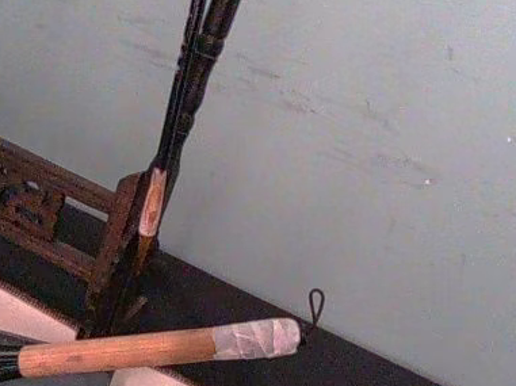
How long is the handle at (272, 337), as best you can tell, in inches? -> 4.5in.
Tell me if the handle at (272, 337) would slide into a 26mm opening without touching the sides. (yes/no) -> Yes.
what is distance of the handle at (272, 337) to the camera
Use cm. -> That's 20.5cm.
